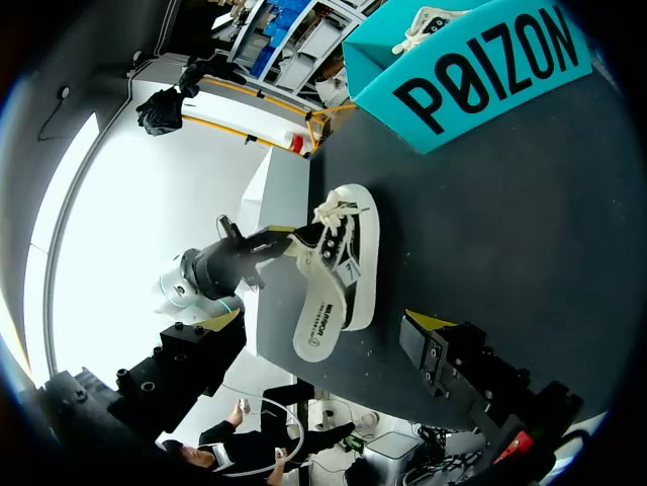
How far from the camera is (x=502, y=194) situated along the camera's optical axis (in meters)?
0.187

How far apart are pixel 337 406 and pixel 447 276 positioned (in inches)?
61.99

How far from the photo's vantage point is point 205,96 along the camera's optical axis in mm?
1639

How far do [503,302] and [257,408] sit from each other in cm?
206.5

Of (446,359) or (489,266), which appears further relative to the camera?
(489,266)

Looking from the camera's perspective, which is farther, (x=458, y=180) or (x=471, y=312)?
(x=458, y=180)

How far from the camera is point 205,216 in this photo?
1660 mm

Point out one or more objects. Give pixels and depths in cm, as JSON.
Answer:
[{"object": "sneaker", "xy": [357, 243], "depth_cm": 32.9}]

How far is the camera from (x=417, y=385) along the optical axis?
0.223 meters

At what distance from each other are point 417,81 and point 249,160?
2.106 meters

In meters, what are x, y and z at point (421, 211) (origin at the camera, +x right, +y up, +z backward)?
(0.144, 0.044, -0.295)

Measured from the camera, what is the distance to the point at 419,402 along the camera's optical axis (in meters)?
0.209

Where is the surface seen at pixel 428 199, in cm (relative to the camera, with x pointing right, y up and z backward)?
(15.3, 6.0, -28.7)

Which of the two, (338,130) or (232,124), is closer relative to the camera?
(338,130)

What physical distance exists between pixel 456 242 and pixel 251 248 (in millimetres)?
295

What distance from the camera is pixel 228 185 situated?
72.10 inches

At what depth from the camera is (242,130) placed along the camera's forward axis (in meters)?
2.107

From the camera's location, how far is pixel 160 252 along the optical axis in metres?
1.372
